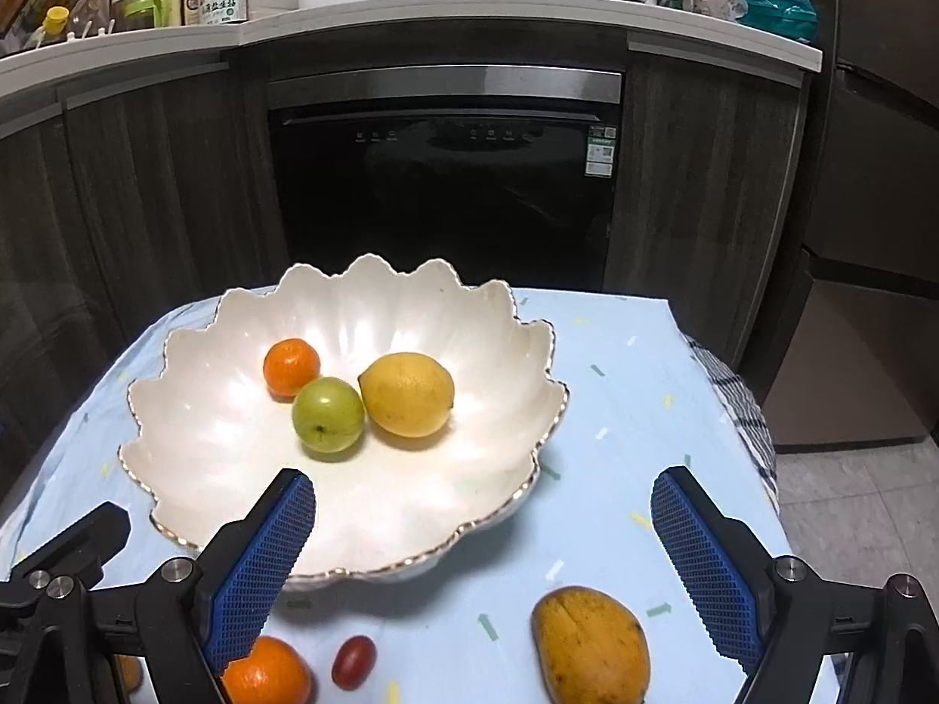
Query: Should someone behind the camera, looking the same way, grab the apple with their left or right hand if they want to reach across their body?
Result: right
Query: Suppose a robot drags the apple a little to the left. Relative to the image, is that away from the centre or toward the centre?
Result: away from the centre
